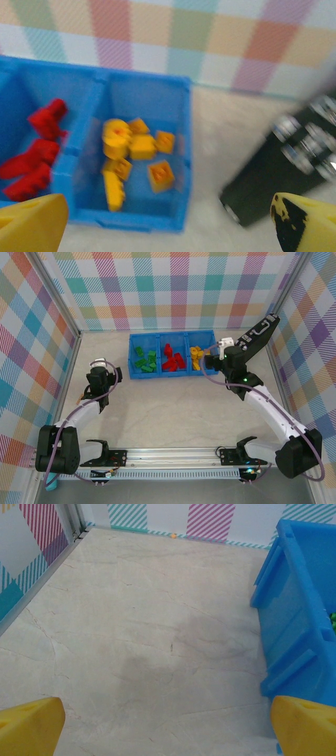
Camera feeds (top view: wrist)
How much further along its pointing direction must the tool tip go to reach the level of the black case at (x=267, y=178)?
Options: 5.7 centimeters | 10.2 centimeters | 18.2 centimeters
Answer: 10.2 centimeters
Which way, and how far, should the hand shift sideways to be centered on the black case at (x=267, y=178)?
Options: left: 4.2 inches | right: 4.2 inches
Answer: right: 4.2 inches
